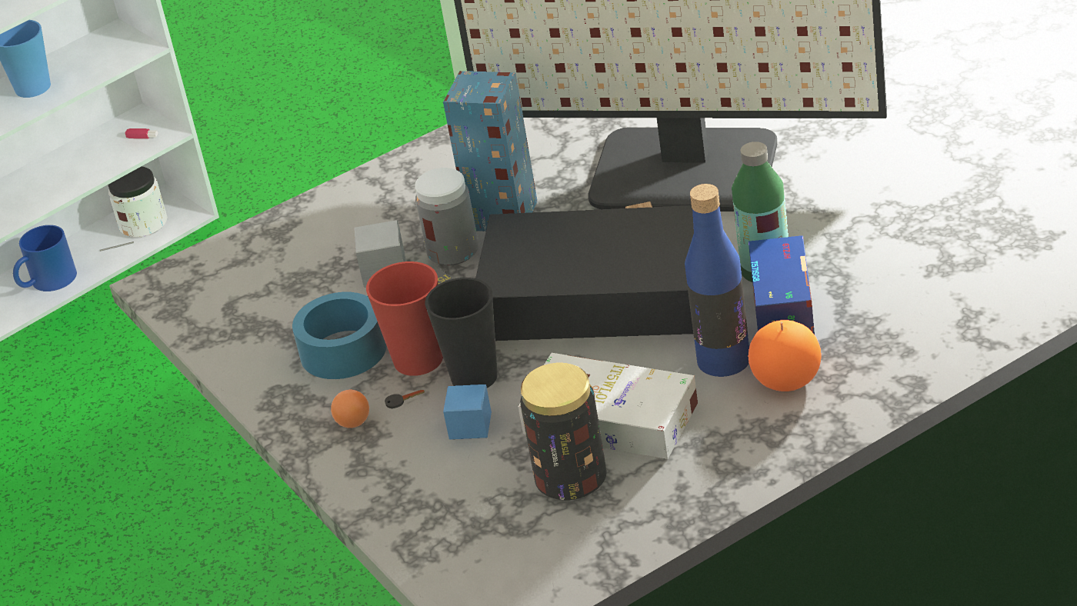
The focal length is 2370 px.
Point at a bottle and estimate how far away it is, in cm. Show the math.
Location: (757, 202)
Edges: (734, 213), (784, 208)
Span in pixels = sqrt((784 - 734)^2 + (213 - 208)^2) = 50 px
Real span ≈ 5.8 cm
Depth = focal length * real span / span in pixels = 2370 * 5.8 / 50 = 274.9 cm
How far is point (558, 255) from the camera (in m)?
2.75
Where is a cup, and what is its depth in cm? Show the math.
Location: (465, 330)
Edges: (457, 278), (464, 384)
Span in pixels = sqrt((464 - 457)^2 + (384 - 278)^2) = 106 px
Real span ≈ 11.9 cm
Depth = focal length * real span / span in pixels = 2370 * 11.9 / 106 = 266.1 cm
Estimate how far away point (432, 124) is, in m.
4.40
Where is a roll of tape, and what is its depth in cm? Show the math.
Location: (342, 350)
Edges: (299, 350), (377, 321)
Span in pixels = sqrt((377 - 299)^2 + (350 - 321)^2) = 83 px
Real span ≈ 9.6 cm
Depth = focal length * real span / span in pixels = 2370 * 9.6 / 83 = 274.1 cm
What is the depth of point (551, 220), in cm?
280.8
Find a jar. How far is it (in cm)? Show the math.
Location: (562, 431)
Edges: (550, 364), (575, 499)
Span in pixels = sqrt((575 - 550)^2 + (499 - 364)^2) = 137 px
Real span ≈ 14.7 cm
Depth = focal length * real span / span in pixels = 2370 * 14.7 / 137 = 254.3 cm
